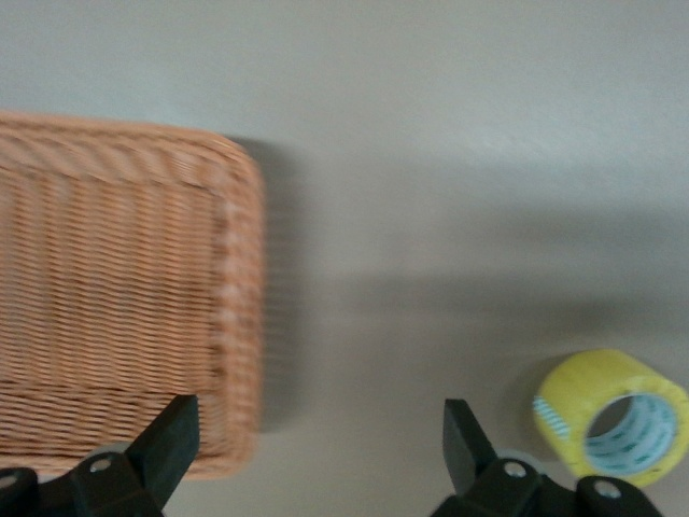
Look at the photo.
To hold on to the brown basket near (132, 221) for as long as possible while panning, which way should the camera go, left or right? Answer: left
Sweeping your eyes across from the left edge, would the yellow tape be seen after or before the midpoint? Answer: after
